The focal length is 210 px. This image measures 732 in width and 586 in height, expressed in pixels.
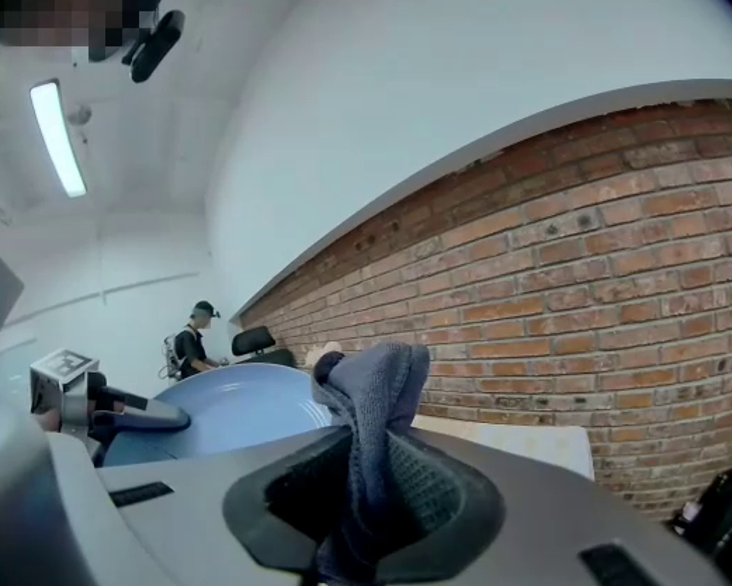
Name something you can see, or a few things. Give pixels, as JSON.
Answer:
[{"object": "plate", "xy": [226, 405]}, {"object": "cloth", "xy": [371, 434]}]

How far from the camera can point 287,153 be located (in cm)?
95.6

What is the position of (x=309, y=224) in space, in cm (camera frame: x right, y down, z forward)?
(-24.3, -30.3, 90.0)

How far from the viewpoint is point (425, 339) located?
760 mm

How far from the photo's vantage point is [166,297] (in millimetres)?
2203

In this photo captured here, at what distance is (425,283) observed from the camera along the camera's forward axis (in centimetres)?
73.6

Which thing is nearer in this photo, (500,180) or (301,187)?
(500,180)

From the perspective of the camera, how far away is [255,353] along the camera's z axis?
5.260 feet

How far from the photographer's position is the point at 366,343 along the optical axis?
979mm

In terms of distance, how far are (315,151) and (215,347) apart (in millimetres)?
2801

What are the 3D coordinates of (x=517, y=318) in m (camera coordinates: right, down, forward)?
(0.437, 0.064, 0.534)

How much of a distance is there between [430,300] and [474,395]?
14.68 inches

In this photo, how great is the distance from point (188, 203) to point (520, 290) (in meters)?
4.08

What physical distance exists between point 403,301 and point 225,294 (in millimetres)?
2447

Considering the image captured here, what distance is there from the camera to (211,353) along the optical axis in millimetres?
2413

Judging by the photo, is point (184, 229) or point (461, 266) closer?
point (461, 266)

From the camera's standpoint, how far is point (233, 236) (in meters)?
1.75

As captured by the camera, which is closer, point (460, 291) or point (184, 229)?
point (460, 291)
